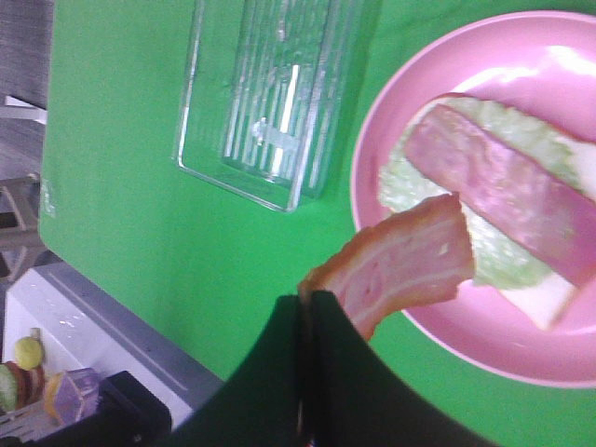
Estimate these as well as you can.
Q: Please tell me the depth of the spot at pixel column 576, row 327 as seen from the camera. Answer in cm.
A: About 27.1 cm from the camera.
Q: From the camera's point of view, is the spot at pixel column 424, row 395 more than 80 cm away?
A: No
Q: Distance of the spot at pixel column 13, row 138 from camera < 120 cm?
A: No
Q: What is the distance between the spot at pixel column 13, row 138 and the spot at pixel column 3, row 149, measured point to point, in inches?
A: My estimate is 6.0 in.
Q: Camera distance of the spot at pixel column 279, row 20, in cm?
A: Depth: 38.7 cm.
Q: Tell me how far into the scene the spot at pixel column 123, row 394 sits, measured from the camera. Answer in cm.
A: It's 50.7 cm away.
